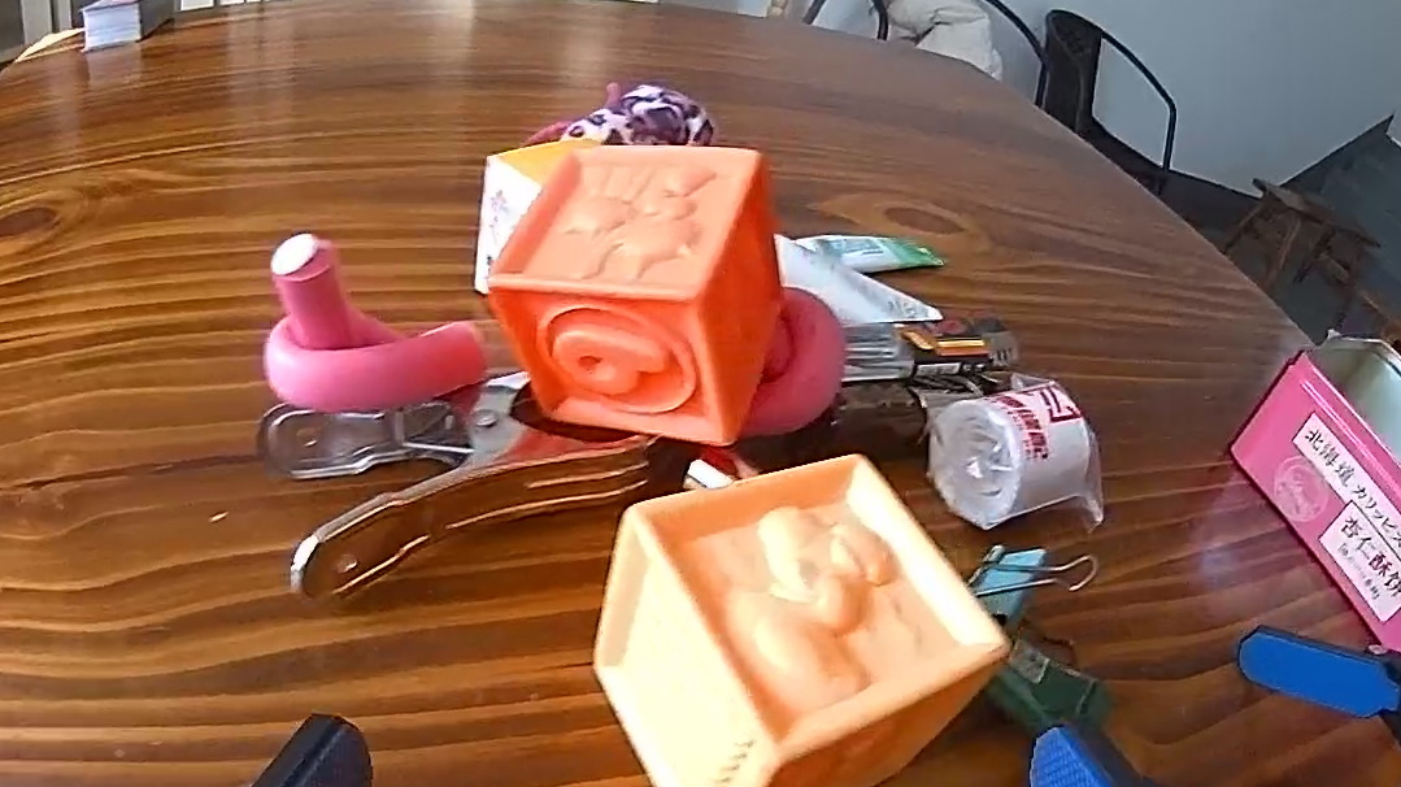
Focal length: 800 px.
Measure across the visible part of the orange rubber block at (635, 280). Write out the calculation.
True span ≈ 7.2 cm
Opposite edges: (632, 429), (638, 146)
Apparent span = √((638 − 632)² + (429 − 146)²) = 283 px
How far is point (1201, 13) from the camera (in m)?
2.16
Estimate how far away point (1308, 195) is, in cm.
300.7
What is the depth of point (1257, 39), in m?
2.29
